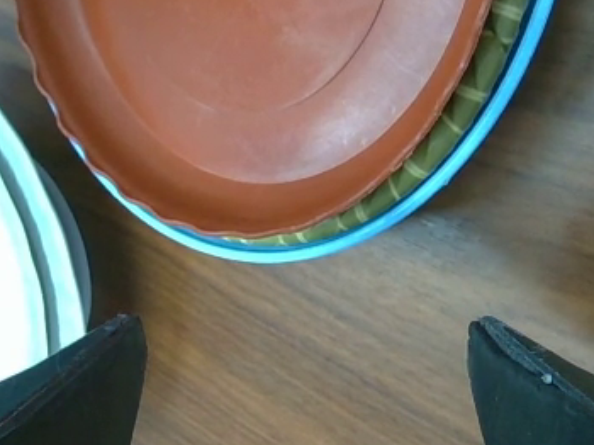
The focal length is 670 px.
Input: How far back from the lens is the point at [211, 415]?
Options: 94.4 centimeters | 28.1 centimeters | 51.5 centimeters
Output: 28.1 centimeters
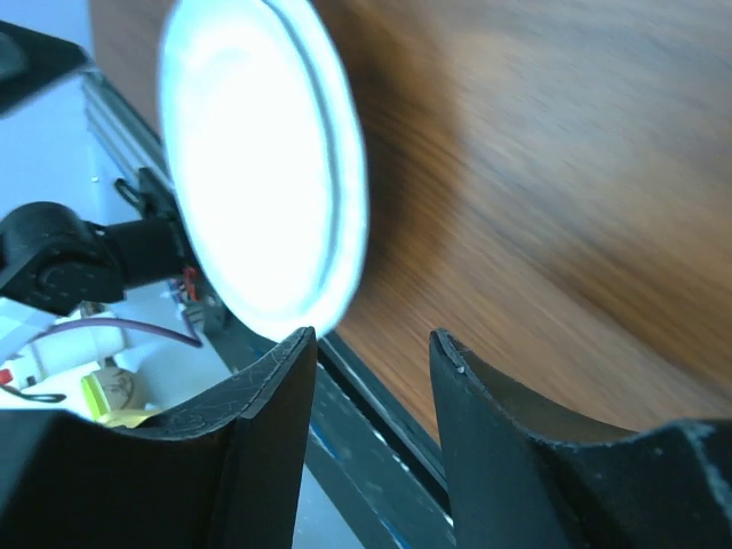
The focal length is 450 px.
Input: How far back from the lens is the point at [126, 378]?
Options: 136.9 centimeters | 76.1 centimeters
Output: 76.1 centimeters
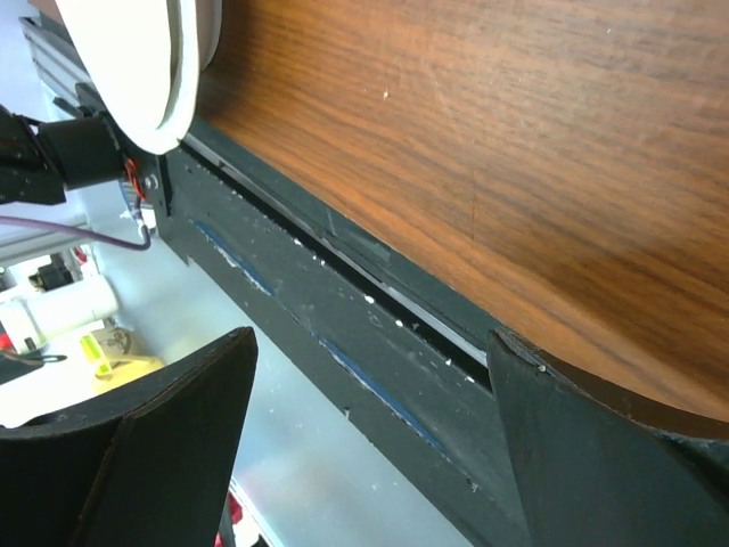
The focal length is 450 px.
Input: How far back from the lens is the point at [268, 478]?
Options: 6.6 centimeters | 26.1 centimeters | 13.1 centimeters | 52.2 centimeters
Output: 52.2 centimeters
